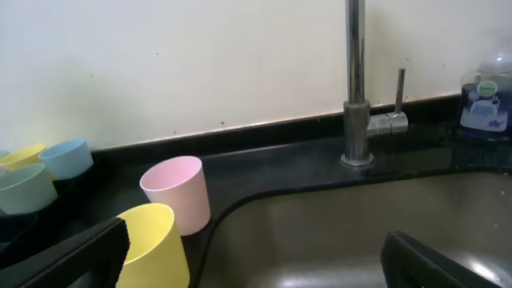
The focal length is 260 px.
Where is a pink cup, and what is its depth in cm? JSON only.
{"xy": [170, 179], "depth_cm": 36.0}
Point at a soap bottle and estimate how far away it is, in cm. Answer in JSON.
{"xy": [484, 119], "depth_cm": 40.8}
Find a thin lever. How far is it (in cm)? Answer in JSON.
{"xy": [401, 96], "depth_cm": 38.4}
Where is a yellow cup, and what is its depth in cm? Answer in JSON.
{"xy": [155, 268], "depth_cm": 22.2}
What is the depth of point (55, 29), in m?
0.464
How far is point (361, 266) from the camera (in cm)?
43.7
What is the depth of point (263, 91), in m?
0.494
